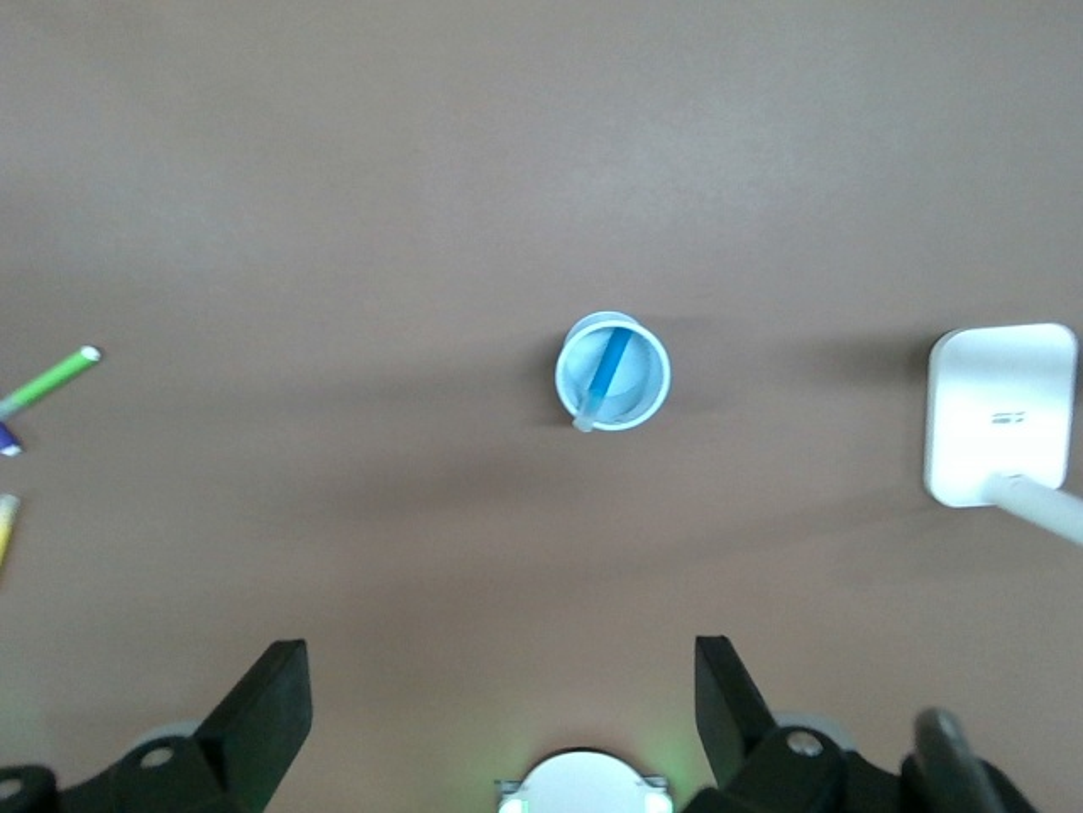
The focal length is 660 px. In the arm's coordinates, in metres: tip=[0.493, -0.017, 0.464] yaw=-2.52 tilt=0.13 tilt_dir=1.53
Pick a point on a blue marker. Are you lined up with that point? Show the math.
Blue marker: pixel (596, 393)
Spot straight below the gripper: (564, 381)
Offset right in the image ~ 0.025 m
Offset up in the image ~ -0.011 m
Image right, in the arm's axes = (cos(yaw), sin(yaw)) = (cos(-2.52), sin(-2.52)) = (-0.813, -0.582)
Image up, in the arm's axes = (-sin(yaw), cos(yaw)) = (0.582, -0.813)
Move = offset right * image right + offset up * image up = 0.025 * (-0.813, -0.582) + (-0.011) * (0.582, -0.813) = (-0.027, -0.006) m
Target = tip + move = (0.493, -0.017) + (-0.027, -0.006) = (0.466, -0.023) m
Distance to move = sqrt((-0.027)**2 + (-0.006)**2) = 0.028 m
Lined up (within 0.02 m)? 0.028 >= 0.02, so no
